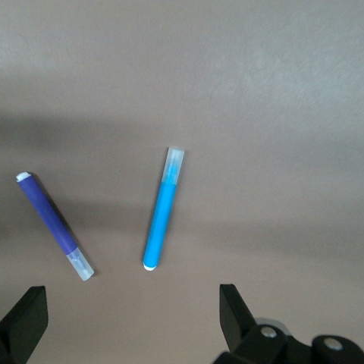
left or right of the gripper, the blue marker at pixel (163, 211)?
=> right
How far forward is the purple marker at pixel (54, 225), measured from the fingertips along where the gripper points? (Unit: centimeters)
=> approximately 14.4 cm
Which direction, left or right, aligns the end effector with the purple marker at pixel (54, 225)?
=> left
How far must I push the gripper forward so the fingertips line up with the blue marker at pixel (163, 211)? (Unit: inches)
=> approximately 5.3 in
